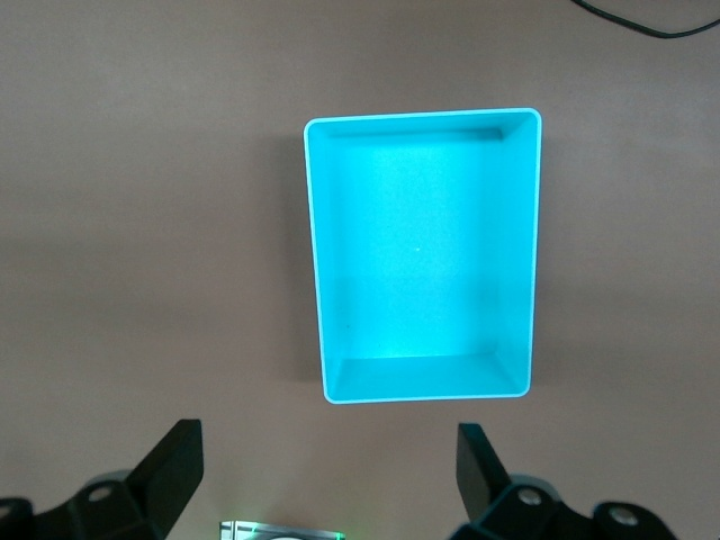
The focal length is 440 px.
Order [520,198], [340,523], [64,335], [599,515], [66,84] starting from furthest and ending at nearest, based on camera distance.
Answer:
[340,523] → [64,335] → [66,84] → [520,198] → [599,515]

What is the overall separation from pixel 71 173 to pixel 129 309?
0.192m

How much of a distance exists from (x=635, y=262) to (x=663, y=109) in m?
0.192

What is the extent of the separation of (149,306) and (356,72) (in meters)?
0.413

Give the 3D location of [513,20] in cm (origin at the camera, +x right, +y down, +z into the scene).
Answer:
(17.8, -29.7, 51.0)

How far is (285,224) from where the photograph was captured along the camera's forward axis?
0.568 m

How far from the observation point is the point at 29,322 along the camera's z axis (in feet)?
1.982

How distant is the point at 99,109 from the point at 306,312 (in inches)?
14.37

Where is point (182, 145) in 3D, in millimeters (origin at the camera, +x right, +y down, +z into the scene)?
(-227, -159, 547)

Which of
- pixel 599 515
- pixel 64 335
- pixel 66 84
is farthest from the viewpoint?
pixel 64 335

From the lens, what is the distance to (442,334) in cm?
59.7

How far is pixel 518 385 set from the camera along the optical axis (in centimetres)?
50.9

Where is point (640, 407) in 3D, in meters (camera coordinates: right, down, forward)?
(0.400, 0.196, 0.621)

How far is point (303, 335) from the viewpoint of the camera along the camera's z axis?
1.978ft

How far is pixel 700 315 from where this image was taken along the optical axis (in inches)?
23.16

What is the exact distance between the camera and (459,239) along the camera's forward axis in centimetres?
56.8

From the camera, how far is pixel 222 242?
575 mm

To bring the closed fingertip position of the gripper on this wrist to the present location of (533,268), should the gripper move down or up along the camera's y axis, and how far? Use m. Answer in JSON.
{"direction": "up", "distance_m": 0.063}

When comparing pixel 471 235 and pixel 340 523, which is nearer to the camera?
pixel 471 235

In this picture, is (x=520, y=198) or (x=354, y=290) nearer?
(x=520, y=198)

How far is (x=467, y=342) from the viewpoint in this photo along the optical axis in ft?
1.965

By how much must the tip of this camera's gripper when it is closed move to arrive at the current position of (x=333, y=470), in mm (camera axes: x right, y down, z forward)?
(-33, 239, 488)

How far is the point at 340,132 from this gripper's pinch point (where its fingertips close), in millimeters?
414

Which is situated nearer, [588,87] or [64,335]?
[588,87]

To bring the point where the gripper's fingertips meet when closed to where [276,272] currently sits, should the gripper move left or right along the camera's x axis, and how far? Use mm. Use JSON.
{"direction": "left", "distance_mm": 105}

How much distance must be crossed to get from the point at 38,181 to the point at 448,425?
647 mm

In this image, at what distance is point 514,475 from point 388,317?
301mm
